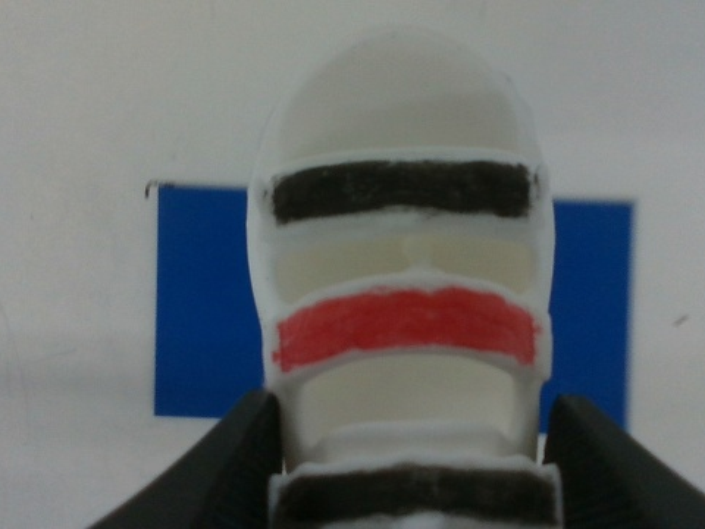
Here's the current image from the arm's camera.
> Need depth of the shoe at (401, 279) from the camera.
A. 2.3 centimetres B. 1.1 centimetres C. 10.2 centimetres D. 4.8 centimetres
C.
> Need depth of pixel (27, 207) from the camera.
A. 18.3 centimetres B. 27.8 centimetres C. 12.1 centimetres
B.
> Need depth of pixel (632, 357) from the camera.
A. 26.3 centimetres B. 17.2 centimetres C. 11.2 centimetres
A.
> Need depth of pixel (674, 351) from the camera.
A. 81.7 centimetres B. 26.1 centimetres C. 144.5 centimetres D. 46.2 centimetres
B.
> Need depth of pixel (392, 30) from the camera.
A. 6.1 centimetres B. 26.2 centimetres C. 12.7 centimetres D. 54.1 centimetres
B.
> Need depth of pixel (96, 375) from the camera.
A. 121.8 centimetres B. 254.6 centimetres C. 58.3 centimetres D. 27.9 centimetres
D.
